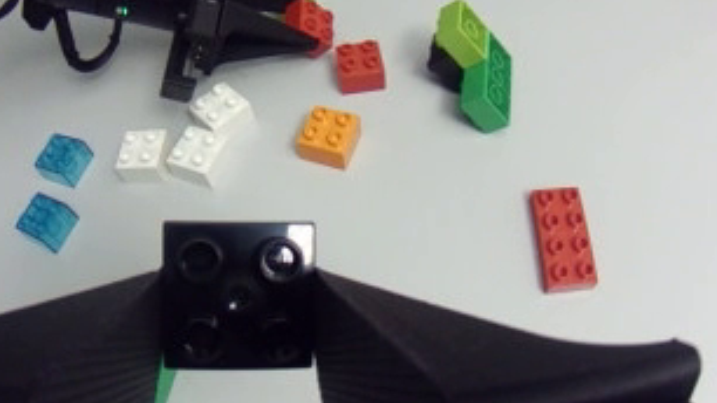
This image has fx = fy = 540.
Checking: how far is the black brick seen at (237, 289) from my camera right now? Answer: The depth is 11.4 centimeters.
Say which is nearer to the lens: the surface at (308, 282) or the surface at (272, 397). Answer: The surface at (308, 282) sits closer.
Pick the farther one: the surface at (565, 287) or the surface at (376, 132). Answer: Farther: the surface at (376, 132)
Given the surface at (690, 43) and the surface at (399, 256), return the one farther from the camera. Answer: The surface at (690, 43), it's more distant.
How far from the camera would you say the surface at (530, 228) is? Answer: It's 31.1 centimeters away.
Can you measure the black brick seen at (237, 289) to the surface at (399, 256)? Answer: Straight line: 20.0 centimeters.
